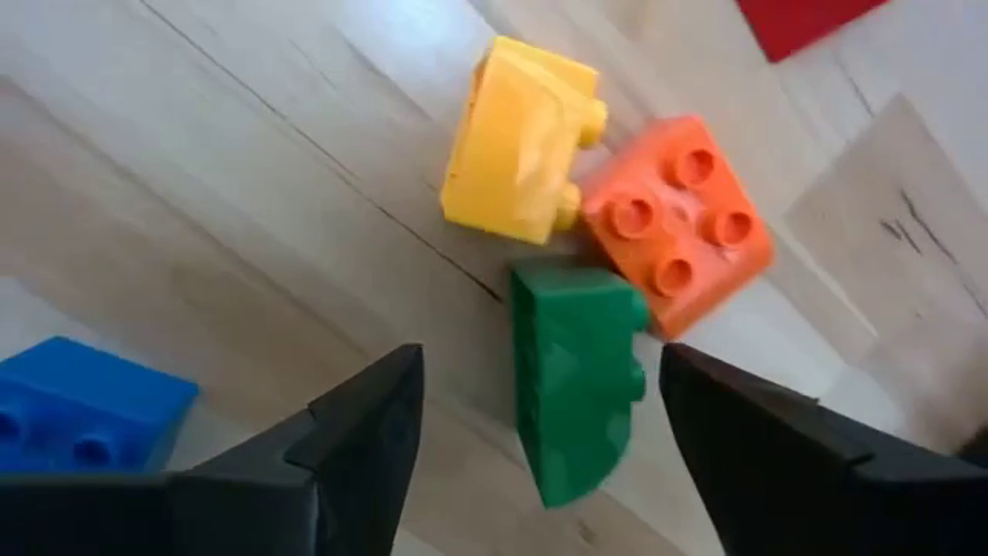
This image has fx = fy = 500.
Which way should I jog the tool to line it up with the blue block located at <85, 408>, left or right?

left

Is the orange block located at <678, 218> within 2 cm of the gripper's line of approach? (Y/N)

N

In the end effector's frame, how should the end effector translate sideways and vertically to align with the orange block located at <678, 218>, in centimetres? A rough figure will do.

3 to the right, then 3 up

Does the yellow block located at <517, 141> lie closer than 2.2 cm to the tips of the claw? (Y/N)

N

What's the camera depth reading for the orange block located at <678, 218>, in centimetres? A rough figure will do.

11

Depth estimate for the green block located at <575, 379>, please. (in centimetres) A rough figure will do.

10

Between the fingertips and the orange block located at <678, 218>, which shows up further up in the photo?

the orange block located at <678, 218>

